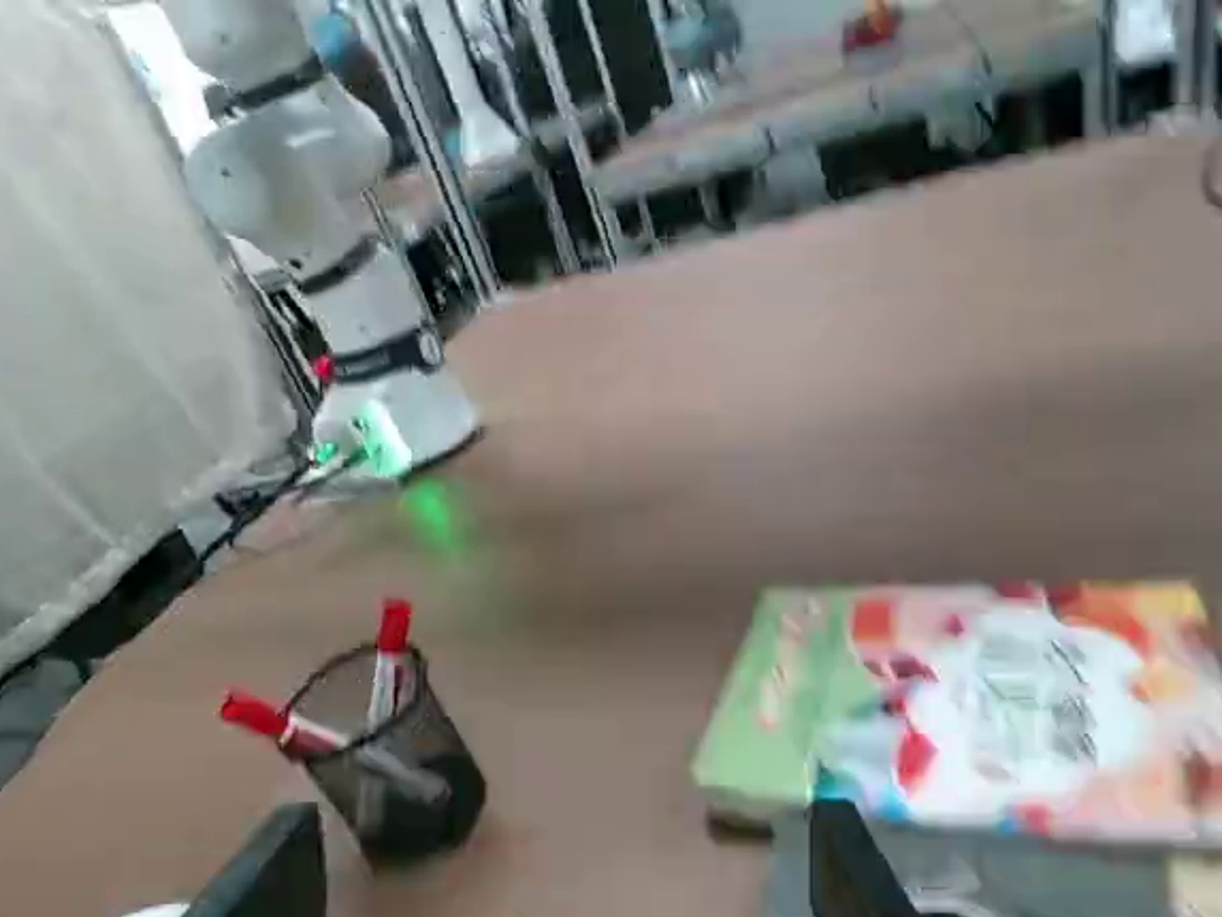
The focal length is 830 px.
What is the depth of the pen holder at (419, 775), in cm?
47.5
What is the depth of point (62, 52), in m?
1.518
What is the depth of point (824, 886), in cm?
12.6
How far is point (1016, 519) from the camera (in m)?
0.531
